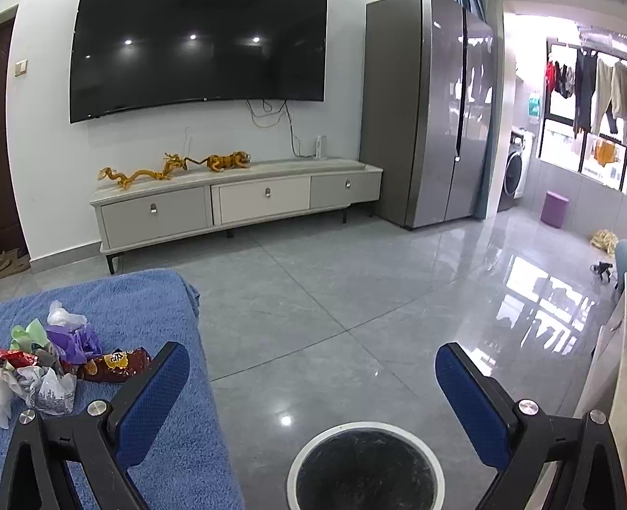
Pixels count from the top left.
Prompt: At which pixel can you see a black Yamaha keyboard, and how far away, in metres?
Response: No black Yamaha keyboard in view

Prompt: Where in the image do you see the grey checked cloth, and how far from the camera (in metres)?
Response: Grey checked cloth not visible

